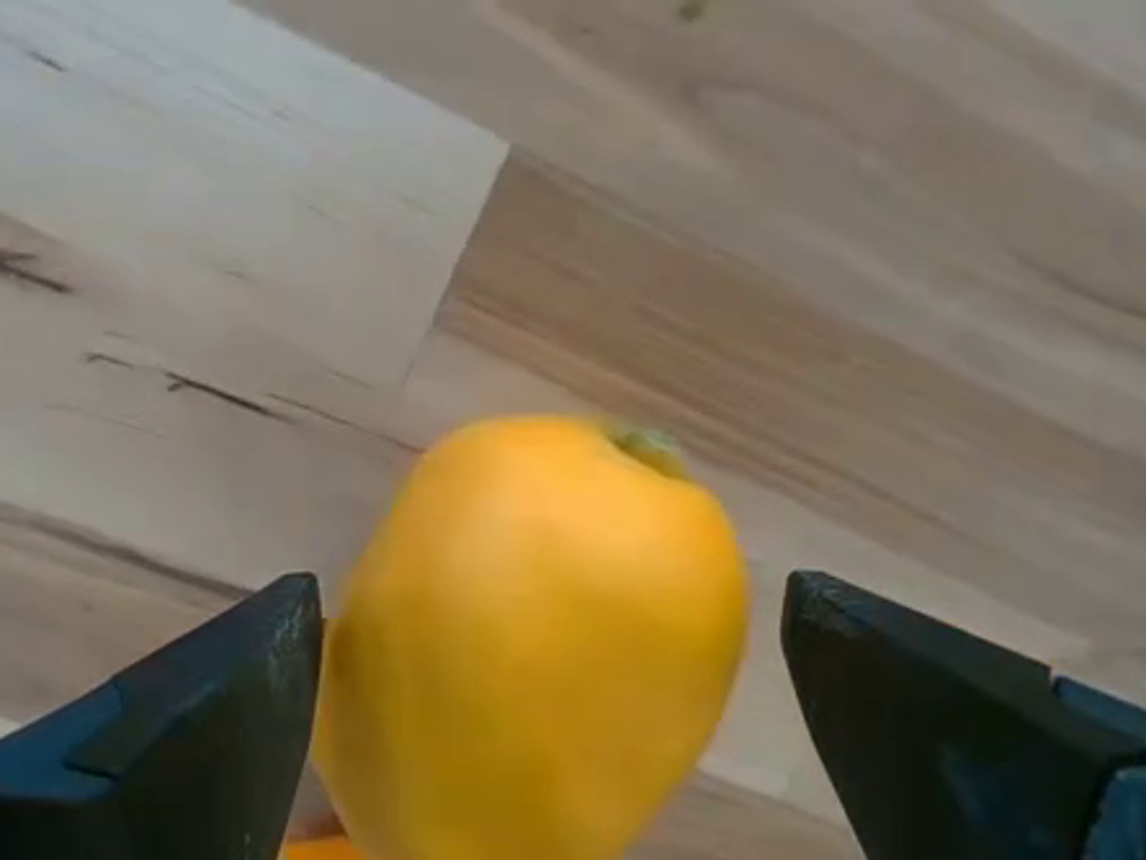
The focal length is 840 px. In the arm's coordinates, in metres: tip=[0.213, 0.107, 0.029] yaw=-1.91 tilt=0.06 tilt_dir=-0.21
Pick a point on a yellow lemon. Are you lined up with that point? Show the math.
Yellow lemon: at (539, 647)
Where the gripper would land: (570, 608)
Offset right in the image ≈ -0.004 m
Offset up in the image ≈ 0.001 m
Image right, in the arm's axes = (cos(yaw), sin(yaw)) = (cos(-1.91), sin(-1.91)) = (-0.333, -0.943)
Image up, in the arm's axes = (-sin(yaw), cos(yaw)) = (0.943, -0.333)
Move = offset right × image right + offset up × image up = -0.004 × (-0.333, -0.943) + 0.001 × (0.943, -0.333) = (0.002, 0.003) m
Target = tip + move = (0.213, 0.107) + (0.002, 0.003) = (0.215, 0.110) m
Length of the move = √(0.002² + 0.003²) = 0.004 m
Lined up (within 0.02 m)? 0.004 < 0.02, so yes
